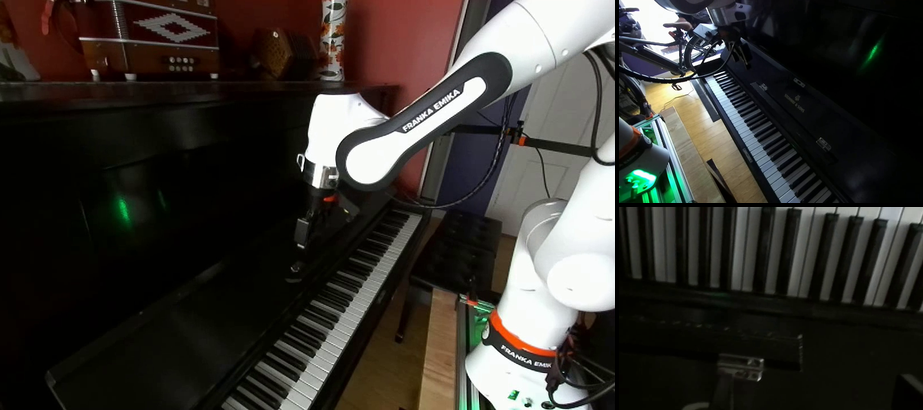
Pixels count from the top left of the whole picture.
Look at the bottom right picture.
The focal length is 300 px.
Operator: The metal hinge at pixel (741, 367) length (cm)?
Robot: 4.7cm
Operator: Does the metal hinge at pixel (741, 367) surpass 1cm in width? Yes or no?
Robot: Yes
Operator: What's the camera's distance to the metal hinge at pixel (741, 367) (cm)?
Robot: 29.2cm
